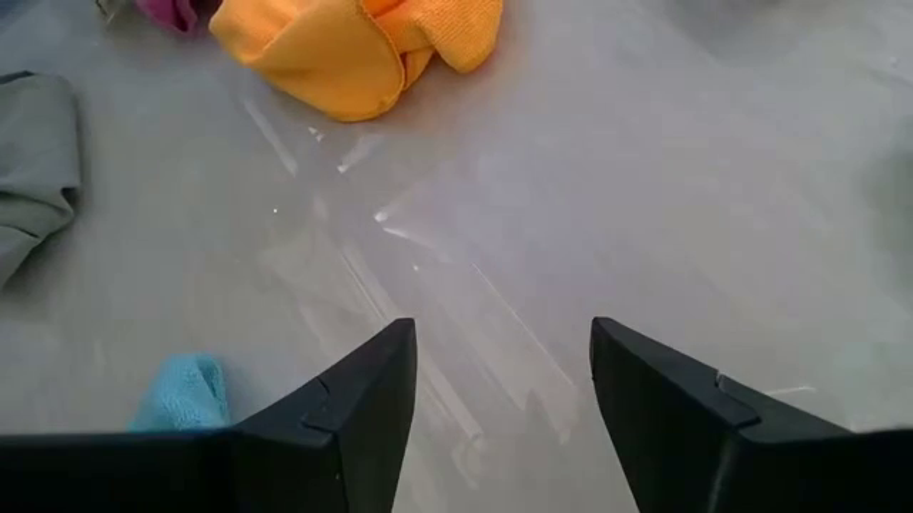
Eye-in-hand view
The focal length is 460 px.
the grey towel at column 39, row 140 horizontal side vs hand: left
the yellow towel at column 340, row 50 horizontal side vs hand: left
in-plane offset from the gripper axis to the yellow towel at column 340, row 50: left: 8.1 cm, up: 7.5 cm
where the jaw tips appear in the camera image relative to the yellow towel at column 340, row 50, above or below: below
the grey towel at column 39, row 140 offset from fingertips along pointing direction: 23.8 cm
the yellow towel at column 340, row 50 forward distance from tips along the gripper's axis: 18.8 cm
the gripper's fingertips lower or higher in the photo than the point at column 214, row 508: higher
